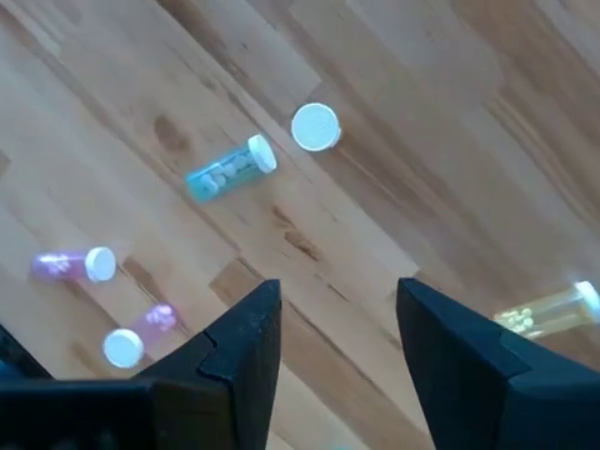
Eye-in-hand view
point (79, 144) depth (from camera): 0.329 m
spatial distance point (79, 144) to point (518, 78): 0.328 m
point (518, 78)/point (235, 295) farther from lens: point (235, 295)
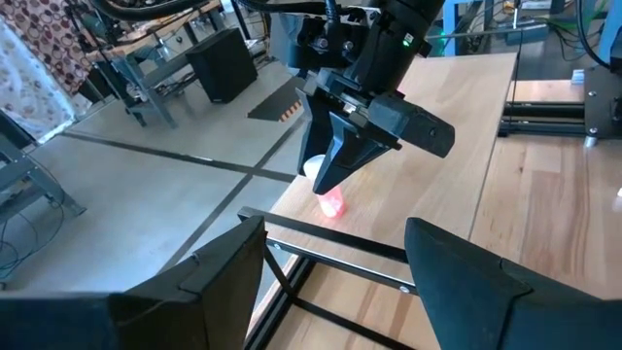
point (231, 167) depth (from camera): 2.359 m
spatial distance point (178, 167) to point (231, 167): 0.556 m
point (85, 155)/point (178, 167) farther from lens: point (85, 155)
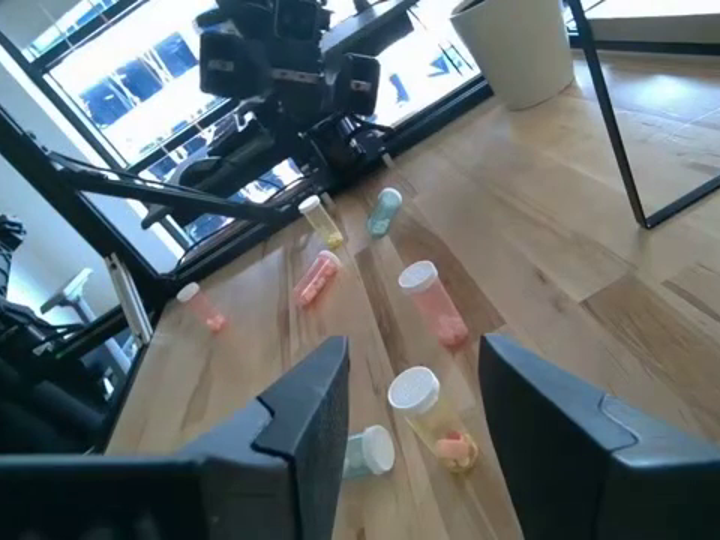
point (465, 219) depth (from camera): 0.483 m
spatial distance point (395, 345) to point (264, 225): 0.444 m
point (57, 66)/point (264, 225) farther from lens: point (57, 66)
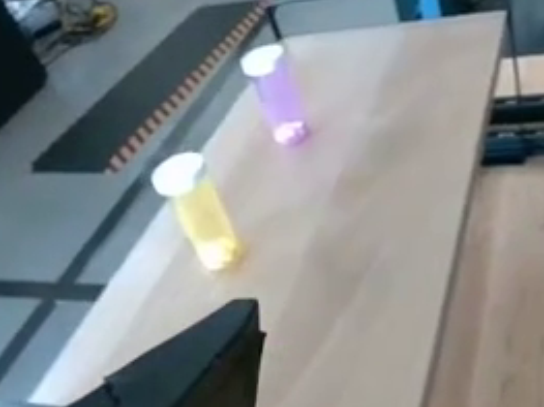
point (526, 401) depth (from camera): 0.404 m
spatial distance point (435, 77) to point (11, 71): 3.403 m
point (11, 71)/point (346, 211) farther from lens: point (11, 71)
